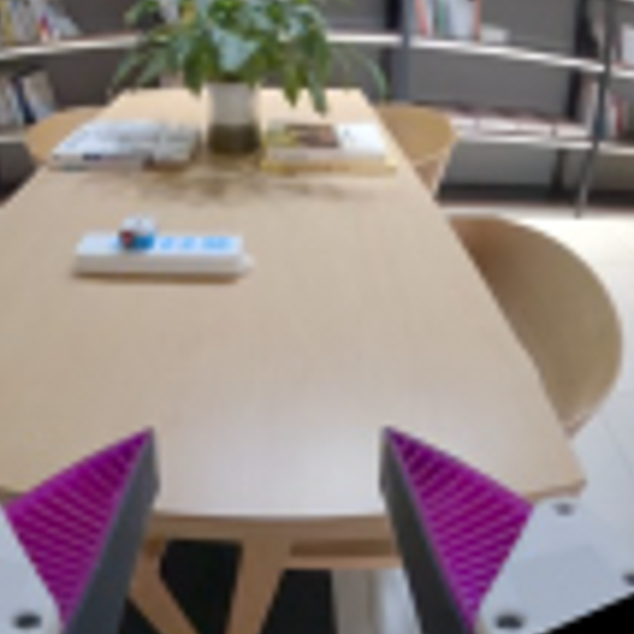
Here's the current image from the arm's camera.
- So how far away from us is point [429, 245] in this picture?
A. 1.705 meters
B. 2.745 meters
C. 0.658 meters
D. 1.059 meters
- C
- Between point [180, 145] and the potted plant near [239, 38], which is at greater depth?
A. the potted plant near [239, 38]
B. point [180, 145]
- B
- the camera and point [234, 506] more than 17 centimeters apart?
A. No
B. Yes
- B
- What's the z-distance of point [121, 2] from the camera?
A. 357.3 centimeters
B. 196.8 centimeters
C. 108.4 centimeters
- B
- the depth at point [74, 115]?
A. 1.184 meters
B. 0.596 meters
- A
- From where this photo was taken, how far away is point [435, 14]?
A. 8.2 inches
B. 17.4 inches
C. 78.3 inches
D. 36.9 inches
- C
